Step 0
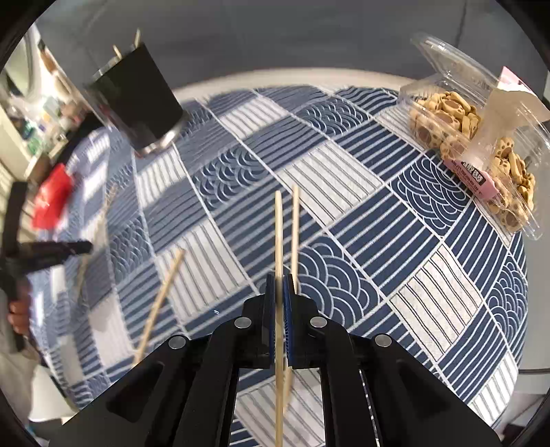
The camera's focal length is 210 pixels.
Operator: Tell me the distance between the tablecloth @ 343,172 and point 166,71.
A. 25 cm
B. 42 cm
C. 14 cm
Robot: B. 42 cm
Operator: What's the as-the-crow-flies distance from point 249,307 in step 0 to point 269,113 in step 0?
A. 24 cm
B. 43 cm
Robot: A. 24 cm
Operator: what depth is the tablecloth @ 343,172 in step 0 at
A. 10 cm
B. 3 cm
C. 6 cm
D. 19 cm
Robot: D. 19 cm
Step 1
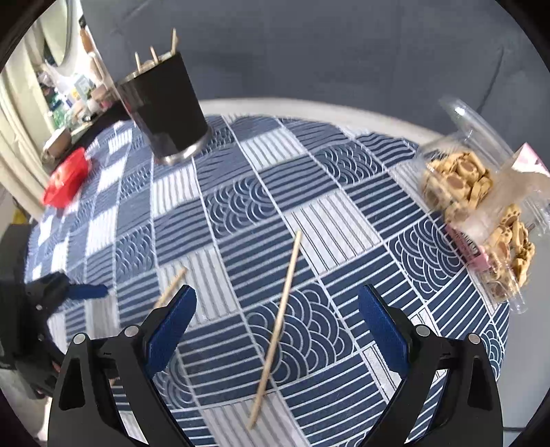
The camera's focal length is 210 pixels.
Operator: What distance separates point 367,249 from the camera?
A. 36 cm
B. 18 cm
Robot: B. 18 cm
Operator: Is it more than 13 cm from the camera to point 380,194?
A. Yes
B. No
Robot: A. Yes
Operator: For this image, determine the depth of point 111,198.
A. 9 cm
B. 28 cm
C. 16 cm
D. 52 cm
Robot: B. 28 cm
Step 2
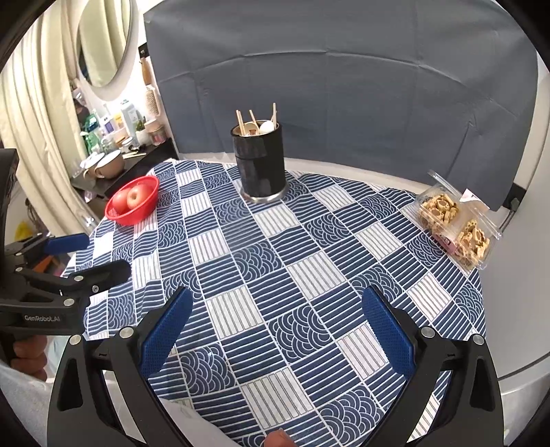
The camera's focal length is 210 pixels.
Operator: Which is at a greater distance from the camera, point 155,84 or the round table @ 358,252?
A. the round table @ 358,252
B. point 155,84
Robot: B. point 155,84
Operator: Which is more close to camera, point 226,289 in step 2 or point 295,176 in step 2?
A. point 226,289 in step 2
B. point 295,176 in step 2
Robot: A. point 226,289 in step 2
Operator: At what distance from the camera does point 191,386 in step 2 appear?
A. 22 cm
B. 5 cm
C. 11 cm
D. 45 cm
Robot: A. 22 cm
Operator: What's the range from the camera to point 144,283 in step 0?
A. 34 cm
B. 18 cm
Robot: B. 18 cm
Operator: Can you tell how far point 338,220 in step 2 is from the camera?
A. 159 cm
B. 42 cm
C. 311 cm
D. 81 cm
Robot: B. 42 cm
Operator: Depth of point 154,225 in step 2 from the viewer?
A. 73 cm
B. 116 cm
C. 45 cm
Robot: C. 45 cm
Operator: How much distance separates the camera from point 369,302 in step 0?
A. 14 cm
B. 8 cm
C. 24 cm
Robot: A. 14 cm
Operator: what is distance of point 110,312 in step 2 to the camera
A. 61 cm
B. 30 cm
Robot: B. 30 cm
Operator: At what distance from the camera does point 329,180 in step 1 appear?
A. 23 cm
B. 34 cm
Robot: A. 23 cm
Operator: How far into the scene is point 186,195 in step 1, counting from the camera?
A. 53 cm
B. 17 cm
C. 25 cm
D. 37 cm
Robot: C. 25 cm
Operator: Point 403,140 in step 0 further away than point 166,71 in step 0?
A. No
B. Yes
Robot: A. No
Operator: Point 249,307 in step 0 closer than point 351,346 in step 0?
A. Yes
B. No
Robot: B. No
